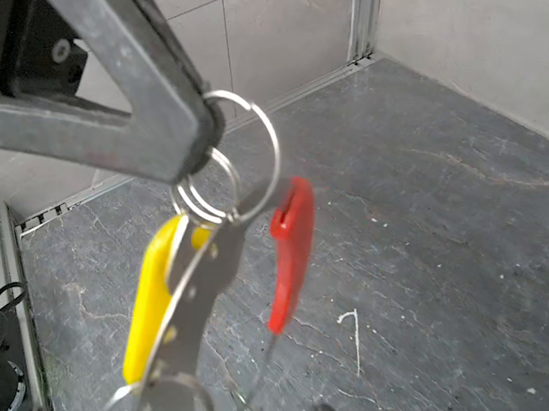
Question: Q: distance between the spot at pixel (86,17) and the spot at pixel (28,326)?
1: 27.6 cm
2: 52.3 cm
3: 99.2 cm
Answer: 2

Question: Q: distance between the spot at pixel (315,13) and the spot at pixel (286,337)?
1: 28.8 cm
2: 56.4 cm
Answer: 2

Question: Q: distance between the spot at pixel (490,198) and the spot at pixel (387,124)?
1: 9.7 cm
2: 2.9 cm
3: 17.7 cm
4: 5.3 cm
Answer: 3

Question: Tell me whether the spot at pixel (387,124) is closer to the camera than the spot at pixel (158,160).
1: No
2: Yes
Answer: 1

